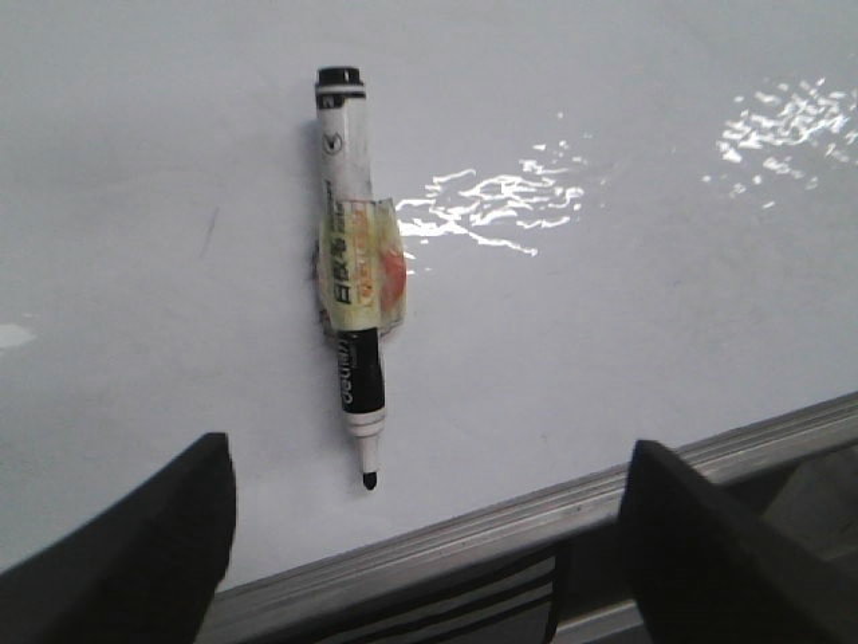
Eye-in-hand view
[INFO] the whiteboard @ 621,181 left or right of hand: Right.
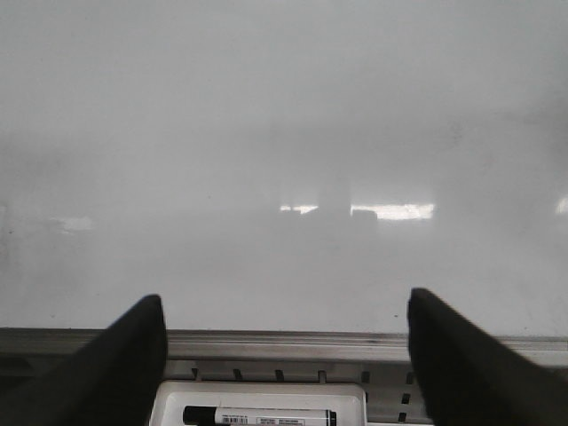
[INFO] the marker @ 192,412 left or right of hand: Left.
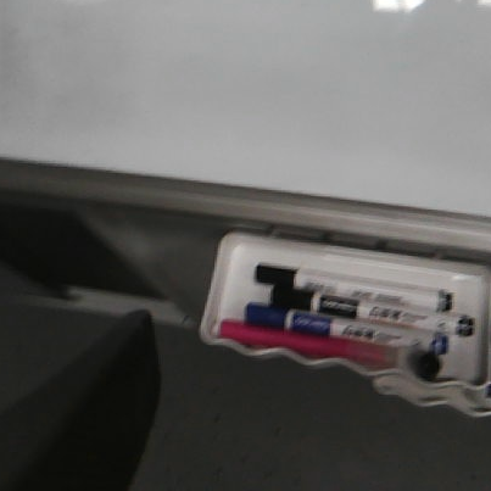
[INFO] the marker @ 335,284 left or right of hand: Right.
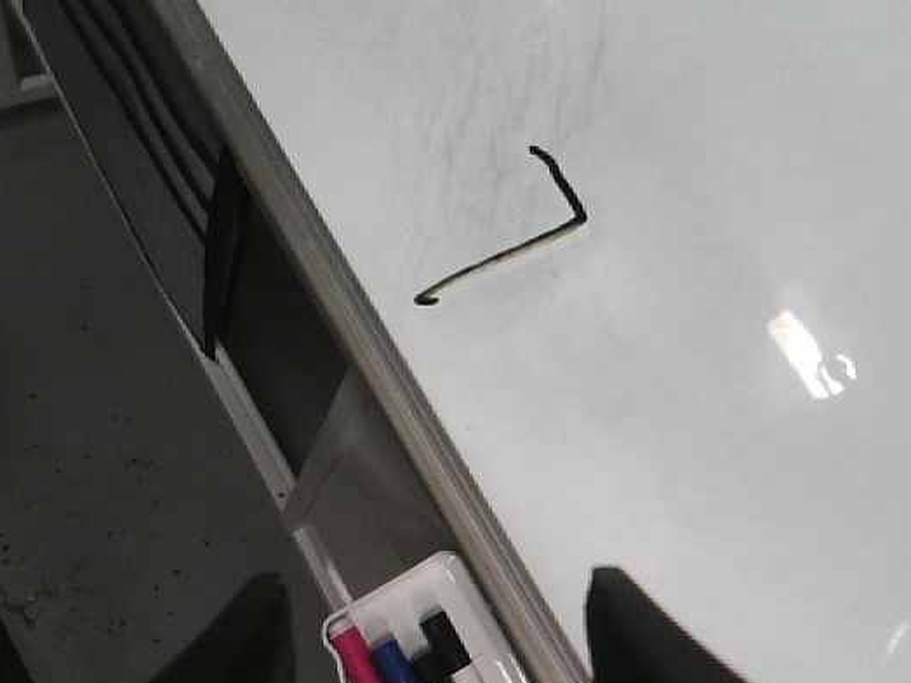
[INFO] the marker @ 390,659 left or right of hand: Left.
